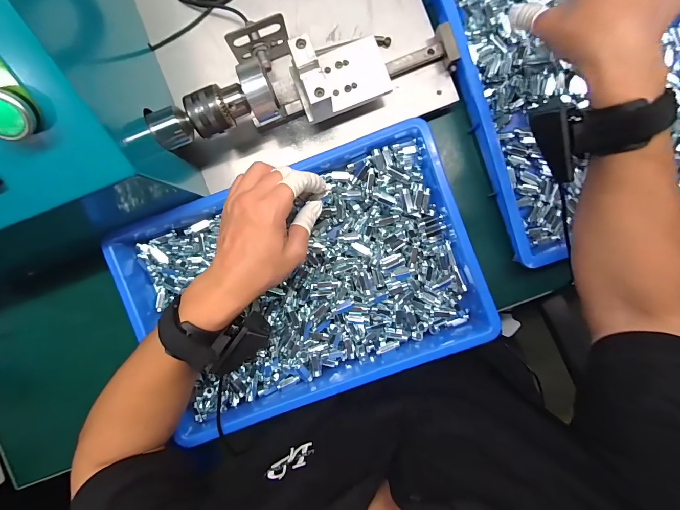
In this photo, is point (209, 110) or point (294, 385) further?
point (294, 385)

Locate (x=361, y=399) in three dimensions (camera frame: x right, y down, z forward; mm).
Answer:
(22, 151, 348)

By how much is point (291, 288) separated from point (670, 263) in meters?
0.34

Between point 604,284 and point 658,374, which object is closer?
point 658,374

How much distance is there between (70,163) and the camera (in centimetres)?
24.0

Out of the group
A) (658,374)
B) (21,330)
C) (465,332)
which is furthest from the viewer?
(21,330)

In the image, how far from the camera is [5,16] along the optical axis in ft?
0.62

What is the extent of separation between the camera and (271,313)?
0.39 meters

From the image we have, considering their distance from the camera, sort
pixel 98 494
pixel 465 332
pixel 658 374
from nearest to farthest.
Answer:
pixel 658 374, pixel 98 494, pixel 465 332

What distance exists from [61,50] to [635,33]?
53.9 cm

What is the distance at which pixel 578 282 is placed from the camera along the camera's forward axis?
12.42 inches

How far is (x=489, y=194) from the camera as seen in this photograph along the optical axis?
0.40m

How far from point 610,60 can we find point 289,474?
1.330 ft

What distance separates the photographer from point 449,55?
1.176ft

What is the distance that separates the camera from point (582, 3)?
26.0 centimetres

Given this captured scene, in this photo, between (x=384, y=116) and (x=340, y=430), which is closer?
(x=340, y=430)

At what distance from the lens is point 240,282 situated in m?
0.28

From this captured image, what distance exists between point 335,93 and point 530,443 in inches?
13.87

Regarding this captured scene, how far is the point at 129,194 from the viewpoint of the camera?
0.38 m

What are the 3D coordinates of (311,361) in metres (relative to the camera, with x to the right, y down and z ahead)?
(-0.032, 0.121, 0.380)

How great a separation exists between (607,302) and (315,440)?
0.932 feet

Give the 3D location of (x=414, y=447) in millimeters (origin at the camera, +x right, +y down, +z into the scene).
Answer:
(59, 151, 261)

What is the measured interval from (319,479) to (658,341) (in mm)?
279
